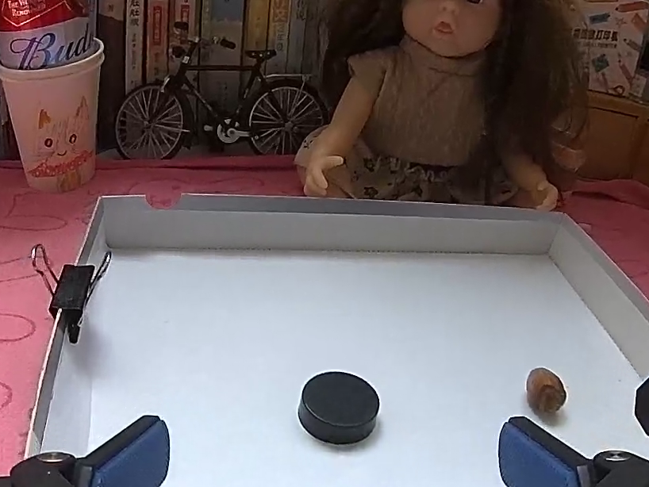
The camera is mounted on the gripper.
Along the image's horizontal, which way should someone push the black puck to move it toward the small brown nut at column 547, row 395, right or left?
right
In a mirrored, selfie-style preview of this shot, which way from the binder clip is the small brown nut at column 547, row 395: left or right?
left
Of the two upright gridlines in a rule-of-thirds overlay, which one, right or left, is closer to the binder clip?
left
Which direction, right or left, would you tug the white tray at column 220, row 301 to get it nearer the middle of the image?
right
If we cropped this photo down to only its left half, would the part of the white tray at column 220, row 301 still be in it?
yes
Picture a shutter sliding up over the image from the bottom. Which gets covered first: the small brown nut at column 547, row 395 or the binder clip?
the small brown nut
